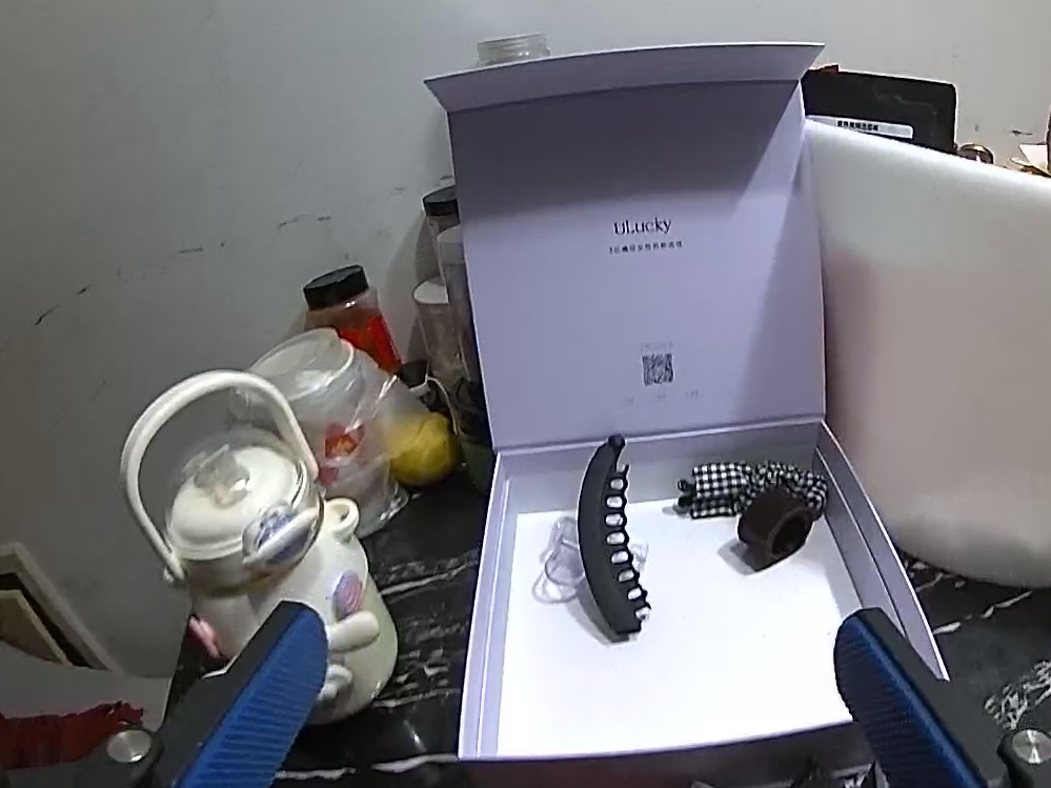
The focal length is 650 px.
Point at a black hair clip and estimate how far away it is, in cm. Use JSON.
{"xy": [604, 538], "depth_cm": 37.3}
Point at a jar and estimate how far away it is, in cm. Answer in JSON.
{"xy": [341, 300], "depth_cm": 52.6}
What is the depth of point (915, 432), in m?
0.350
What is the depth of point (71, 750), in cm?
55.2
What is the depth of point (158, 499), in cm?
64.1
